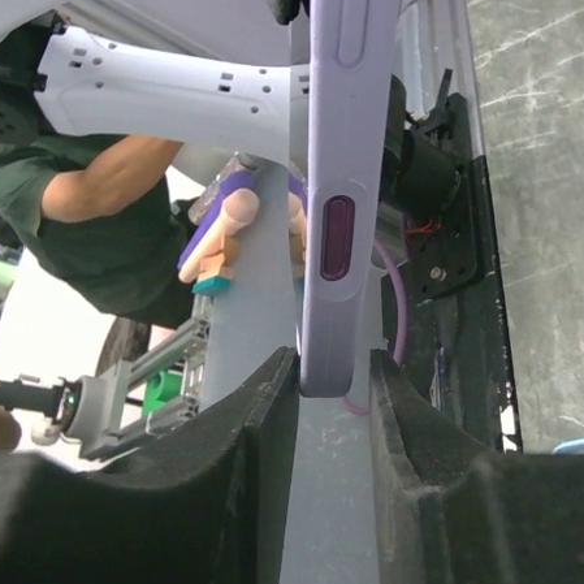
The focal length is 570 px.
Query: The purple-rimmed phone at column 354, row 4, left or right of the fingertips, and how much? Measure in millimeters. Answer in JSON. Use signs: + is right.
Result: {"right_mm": 6}
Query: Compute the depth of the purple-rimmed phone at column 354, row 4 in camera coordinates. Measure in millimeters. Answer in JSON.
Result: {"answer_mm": 75}
